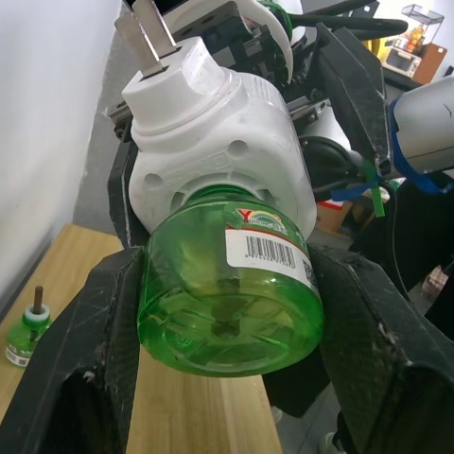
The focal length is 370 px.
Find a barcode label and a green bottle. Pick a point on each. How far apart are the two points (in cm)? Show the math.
Barcode label: at (249, 250), depth: about 7.7 cm
Green bottle: at (230, 306), depth: about 7.6 cm
Offset in the image plane: about 1.2 cm
Depth offset = 7.7 - 7.6 = 0.1 cm
Straight-line distance = sqrt(offset in the image plane^2 + depth offset^2) = sqrt(1.2^2 + 0.1^2) = 1.2 cm
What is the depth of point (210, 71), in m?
0.100
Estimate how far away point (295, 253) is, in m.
0.082
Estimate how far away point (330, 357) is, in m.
0.081
